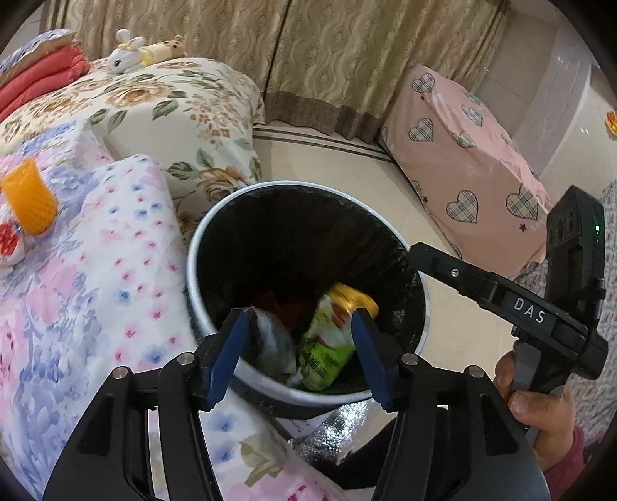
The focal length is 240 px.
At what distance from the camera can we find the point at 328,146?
4.963 feet

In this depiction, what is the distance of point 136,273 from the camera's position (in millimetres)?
163

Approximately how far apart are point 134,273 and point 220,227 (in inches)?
3.29

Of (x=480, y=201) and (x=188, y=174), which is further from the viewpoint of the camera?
(x=480, y=201)

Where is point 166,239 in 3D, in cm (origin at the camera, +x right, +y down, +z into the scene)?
(-12.1, -1.3, 19.7)

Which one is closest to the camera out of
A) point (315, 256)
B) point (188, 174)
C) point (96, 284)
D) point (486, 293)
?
point (486, 293)

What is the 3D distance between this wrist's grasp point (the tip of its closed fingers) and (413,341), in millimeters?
106

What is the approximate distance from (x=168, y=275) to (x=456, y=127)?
152.4 centimetres

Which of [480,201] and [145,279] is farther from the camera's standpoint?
[480,201]

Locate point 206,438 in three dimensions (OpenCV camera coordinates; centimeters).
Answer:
(-5.7, 11.6, 10.8)

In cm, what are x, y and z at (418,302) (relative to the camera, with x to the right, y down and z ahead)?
(11.0, 4.4, 19.2)

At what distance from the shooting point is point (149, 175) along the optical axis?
24.0 cm

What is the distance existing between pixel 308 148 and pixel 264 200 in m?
1.337

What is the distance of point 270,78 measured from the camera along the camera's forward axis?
1.242 metres

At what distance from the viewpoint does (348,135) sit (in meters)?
1.671

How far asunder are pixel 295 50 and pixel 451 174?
1235 mm

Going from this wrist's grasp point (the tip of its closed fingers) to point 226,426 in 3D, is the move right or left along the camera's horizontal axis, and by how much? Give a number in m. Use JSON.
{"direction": "left", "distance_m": 0.044}

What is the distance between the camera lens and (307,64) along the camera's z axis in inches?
47.78

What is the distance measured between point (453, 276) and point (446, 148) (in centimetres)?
139.2

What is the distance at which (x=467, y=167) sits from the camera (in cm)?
98.7

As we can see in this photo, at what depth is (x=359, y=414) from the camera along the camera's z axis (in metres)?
0.348

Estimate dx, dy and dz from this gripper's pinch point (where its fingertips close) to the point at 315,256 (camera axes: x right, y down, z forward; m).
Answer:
(0.023, -0.032, 0.162)

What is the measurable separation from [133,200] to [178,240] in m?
0.075

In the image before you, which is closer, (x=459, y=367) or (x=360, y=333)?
(x=360, y=333)

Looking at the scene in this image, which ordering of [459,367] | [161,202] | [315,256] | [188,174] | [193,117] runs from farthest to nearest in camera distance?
[459,367], [188,174], [193,117], [315,256], [161,202]

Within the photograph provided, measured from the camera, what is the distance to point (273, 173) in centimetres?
113.5

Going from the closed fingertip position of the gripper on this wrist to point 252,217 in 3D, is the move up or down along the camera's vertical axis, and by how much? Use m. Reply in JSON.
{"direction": "up", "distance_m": 0.069}
